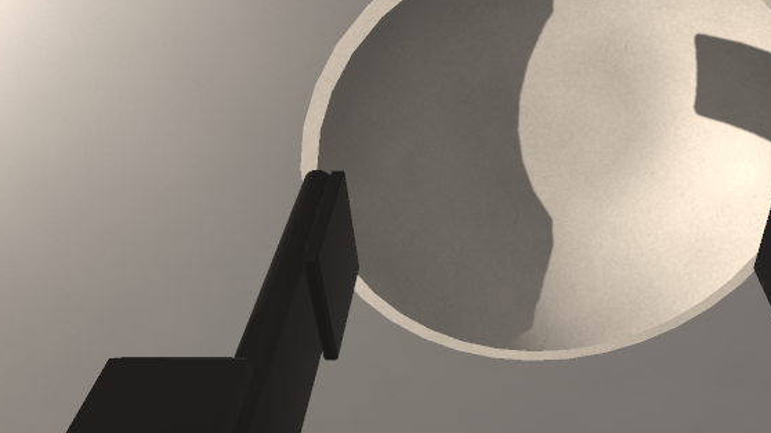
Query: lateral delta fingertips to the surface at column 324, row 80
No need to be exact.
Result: 0.04m to the left.
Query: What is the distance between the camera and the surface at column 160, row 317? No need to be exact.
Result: ~0.17m.
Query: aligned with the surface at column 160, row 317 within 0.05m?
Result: Nope.
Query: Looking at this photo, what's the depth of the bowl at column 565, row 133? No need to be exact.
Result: ~0.15m.
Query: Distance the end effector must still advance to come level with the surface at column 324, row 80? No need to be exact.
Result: ~0.02m.
